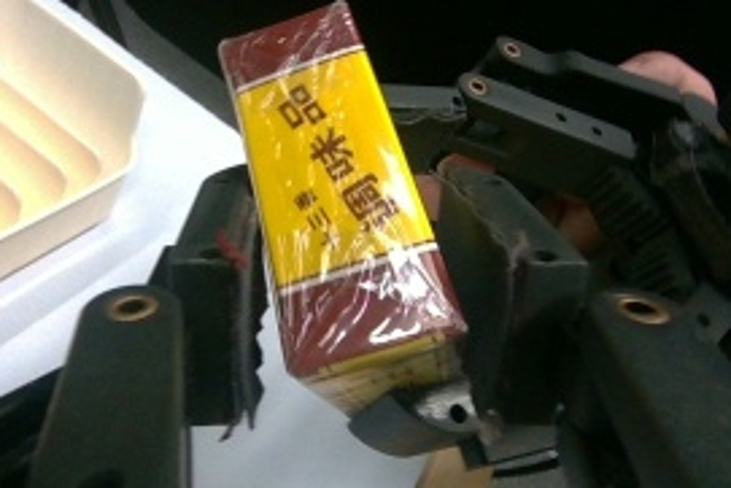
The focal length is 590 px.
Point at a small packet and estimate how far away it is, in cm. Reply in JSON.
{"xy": [370, 319], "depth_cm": 7.6}
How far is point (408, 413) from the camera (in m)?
0.095
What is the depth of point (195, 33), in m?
1.491
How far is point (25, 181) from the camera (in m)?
0.304
